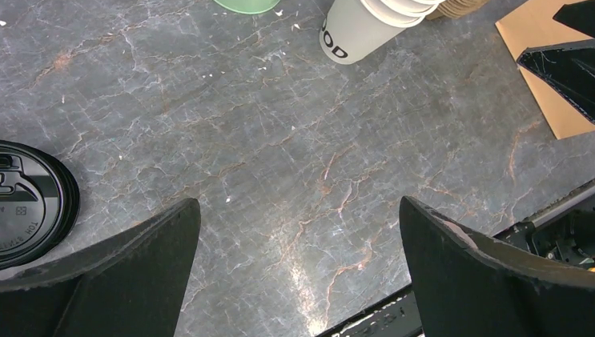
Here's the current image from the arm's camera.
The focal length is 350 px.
Work out which of the round black plastic lid near (6,204) and pixel (449,102) is closer to the camera.
The round black plastic lid near (6,204)

Give me the direct distance from the round black plastic lid near (6,204) to pixel (331,237).
28.4 centimetres

Is pixel (275,151) more distant from the camera than 67 centimetres? (Y/N)
N

How far away from the viewer does pixel (377,74) sit?
43.9 centimetres

